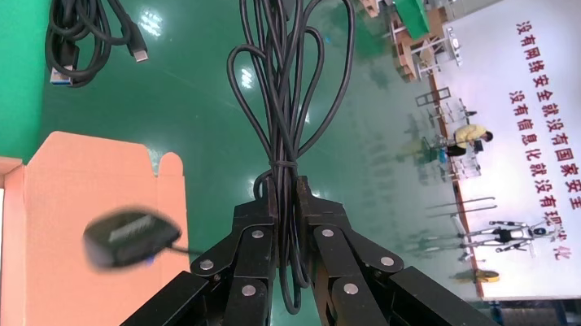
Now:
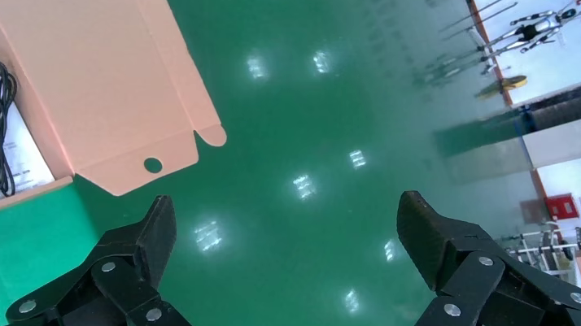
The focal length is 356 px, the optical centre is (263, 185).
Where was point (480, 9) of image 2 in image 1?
[465, 201]
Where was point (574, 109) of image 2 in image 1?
[541, 319]
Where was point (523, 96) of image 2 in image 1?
[494, 292]
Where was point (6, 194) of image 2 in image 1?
out of view
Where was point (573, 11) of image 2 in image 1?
[543, 230]
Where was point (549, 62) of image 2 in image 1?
[521, 267]
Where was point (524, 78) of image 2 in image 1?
[497, 275]
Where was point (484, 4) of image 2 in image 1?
[468, 198]
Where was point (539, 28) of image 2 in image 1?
[513, 234]
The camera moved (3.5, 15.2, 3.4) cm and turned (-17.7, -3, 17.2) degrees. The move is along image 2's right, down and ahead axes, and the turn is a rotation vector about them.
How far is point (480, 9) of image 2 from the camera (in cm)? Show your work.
Same point in image 1: (465, 201)
Lens distortion: small
Corrected for the turn = (465, 201) rotated by (17.7, 3, -17.2) degrees = (482, 18)
Shift in y = 18 − 9 = 9 px, too small to triangulate
Depth by eye ≈ 504.3 cm
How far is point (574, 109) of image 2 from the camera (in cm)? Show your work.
Same point in image 1: (541, 319)
Lens distortion: small
Corrected for the turn = (541, 319) rotated by (17.7, 3, -17.2) degrees = (574, 118)
Shift in y = 118 − 109 = 9 px, too small to triangulate
Depth by eye ≈ 484.8 cm
